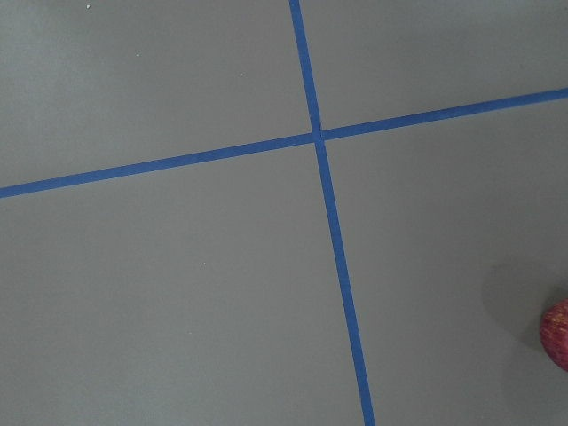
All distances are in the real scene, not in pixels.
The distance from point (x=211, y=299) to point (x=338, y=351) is 0.132 m.
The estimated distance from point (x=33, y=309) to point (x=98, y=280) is 0.071 m.
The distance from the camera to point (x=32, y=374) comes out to 0.401 m.
